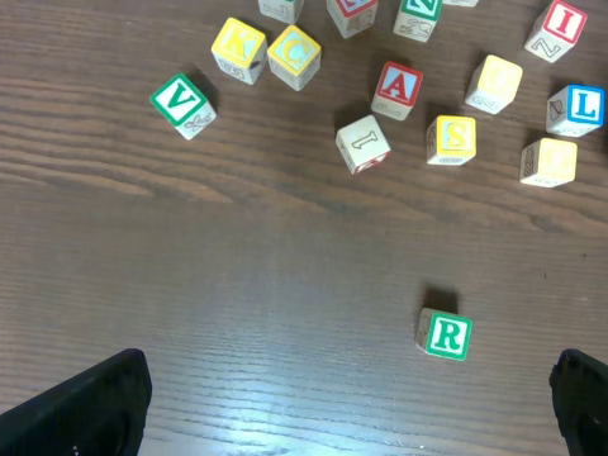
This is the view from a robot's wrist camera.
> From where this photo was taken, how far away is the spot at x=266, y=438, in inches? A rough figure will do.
12 in
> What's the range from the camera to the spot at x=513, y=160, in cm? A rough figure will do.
32 cm
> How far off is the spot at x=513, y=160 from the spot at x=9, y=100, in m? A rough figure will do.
0.40 m
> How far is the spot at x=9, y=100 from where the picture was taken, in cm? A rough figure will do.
34 cm
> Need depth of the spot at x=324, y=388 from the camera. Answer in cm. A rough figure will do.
31 cm
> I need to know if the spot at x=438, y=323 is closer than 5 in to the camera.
No
